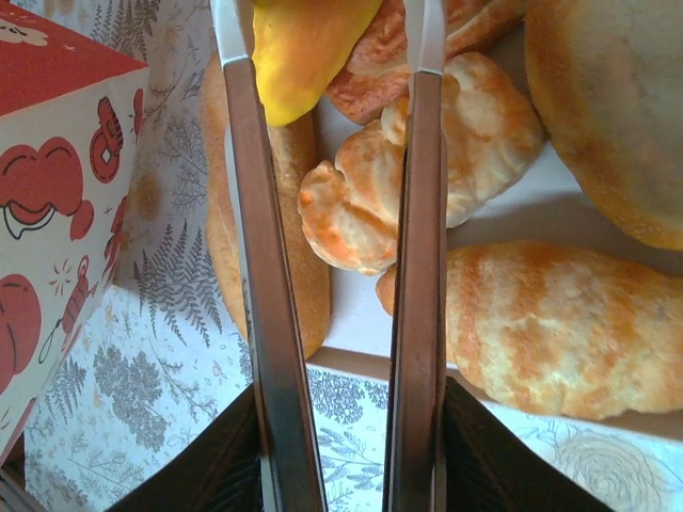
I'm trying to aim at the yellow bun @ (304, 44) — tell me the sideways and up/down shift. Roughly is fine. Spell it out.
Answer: left: two centimetres; up: seven centimetres
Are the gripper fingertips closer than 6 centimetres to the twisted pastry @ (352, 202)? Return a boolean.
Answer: false
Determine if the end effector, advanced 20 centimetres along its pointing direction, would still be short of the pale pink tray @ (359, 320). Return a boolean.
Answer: false
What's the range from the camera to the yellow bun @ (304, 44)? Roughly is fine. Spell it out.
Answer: sixteen centimetres
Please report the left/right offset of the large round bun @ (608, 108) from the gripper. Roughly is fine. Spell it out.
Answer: right: seven centimetres
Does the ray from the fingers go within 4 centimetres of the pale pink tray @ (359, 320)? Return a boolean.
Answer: false
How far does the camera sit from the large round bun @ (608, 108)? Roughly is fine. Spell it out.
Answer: twelve centimetres
